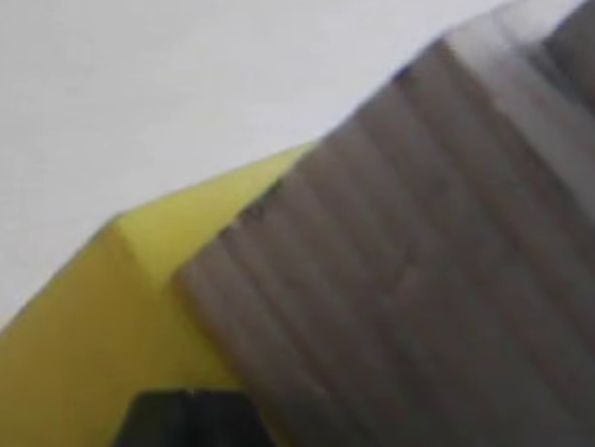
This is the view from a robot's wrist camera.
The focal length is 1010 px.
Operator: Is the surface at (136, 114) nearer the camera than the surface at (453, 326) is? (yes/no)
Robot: No
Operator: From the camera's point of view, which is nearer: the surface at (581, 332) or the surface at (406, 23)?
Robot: The surface at (581, 332)
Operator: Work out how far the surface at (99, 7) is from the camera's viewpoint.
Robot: Approximately 14.9 inches
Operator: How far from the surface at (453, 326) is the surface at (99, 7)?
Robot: Approximately 11.8 inches
